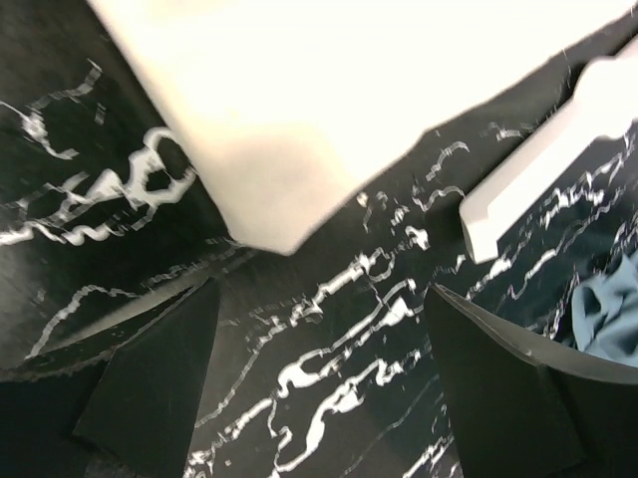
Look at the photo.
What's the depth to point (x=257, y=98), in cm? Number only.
14.7
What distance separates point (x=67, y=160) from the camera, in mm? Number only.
129
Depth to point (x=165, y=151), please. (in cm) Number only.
14.6
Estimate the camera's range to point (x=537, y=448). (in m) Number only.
0.071
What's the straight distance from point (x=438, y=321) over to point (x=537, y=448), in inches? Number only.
2.5
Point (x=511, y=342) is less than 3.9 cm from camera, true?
No
